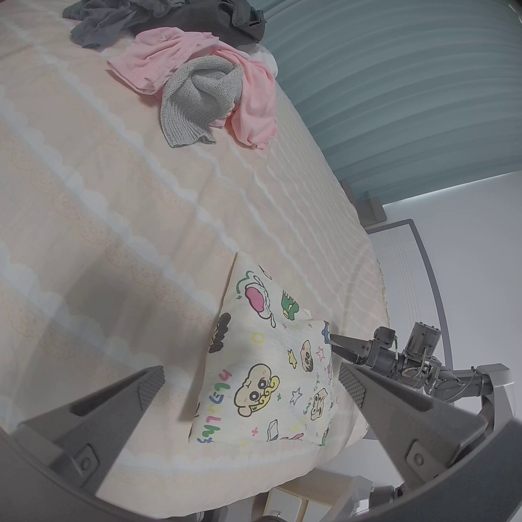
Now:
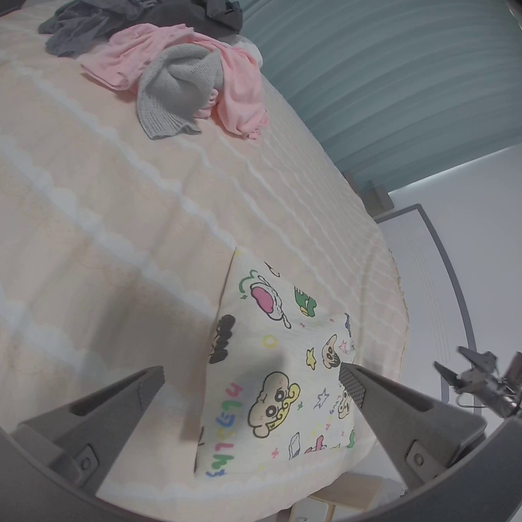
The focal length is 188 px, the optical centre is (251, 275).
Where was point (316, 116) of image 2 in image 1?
[321, 124]
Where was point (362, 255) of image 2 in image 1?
[350, 264]
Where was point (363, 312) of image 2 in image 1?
[345, 318]
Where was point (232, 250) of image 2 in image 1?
[234, 254]
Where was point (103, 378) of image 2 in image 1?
[128, 362]
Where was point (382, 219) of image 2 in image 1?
[373, 231]
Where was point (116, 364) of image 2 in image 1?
[139, 350]
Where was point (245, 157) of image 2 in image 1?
[252, 168]
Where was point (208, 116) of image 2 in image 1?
[222, 125]
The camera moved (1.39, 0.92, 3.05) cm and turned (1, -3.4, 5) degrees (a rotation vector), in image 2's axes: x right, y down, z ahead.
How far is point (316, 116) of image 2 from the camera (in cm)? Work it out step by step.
Same point in image 1: (321, 124)
Lens distortion: too large to triangulate
Depth ≈ 102.5 cm
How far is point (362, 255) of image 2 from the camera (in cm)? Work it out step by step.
Same point in image 1: (350, 264)
Lens distortion: too large to triangulate
Depth ≈ 66.3 cm
